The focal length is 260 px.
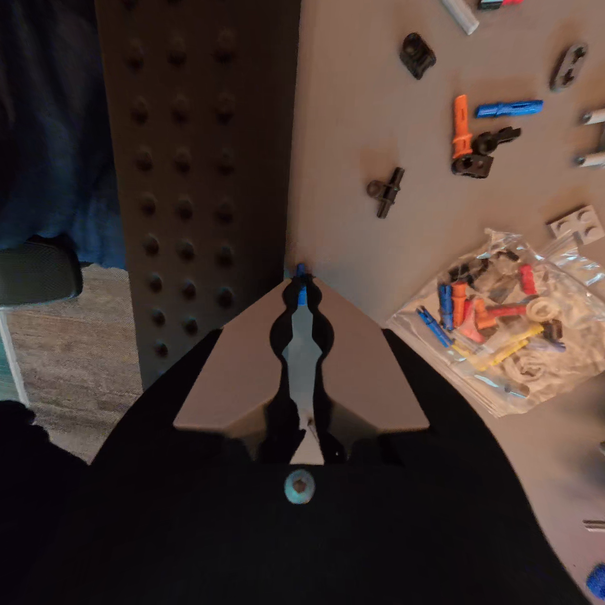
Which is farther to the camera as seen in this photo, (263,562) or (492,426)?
(492,426)

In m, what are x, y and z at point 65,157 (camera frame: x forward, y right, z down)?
(0.214, -0.191, -0.117)

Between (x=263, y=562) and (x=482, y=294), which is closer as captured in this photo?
(x=263, y=562)

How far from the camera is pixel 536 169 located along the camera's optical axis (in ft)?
0.392

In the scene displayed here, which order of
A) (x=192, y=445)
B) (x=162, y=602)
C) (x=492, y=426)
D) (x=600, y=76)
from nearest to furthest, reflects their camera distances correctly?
(x=162, y=602) → (x=192, y=445) → (x=600, y=76) → (x=492, y=426)

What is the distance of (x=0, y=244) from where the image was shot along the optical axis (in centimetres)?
26.7

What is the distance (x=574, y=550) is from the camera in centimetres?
16.1

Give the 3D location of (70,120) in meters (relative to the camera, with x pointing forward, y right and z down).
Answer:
(0.196, -0.172, -0.134)

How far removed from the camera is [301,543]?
4.2 centimetres

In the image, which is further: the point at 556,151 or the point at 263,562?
the point at 556,151

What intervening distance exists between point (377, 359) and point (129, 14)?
18.2 cm

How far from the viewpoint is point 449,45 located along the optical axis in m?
0.115

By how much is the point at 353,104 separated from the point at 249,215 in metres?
0.074

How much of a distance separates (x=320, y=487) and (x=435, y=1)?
0.598ft

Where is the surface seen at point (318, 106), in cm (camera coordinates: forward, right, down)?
(13.2, 0.8, -9.7)

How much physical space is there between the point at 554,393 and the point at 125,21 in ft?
0.905

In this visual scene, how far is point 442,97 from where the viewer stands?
0.395ft

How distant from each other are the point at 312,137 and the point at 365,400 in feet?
0.425

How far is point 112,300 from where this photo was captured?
3.545 feet

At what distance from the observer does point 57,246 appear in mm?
304

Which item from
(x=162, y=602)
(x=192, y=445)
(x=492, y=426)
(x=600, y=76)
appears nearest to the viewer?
(x=162, y=602)

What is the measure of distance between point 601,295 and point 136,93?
24.3cm

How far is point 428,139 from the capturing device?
0.125 metres
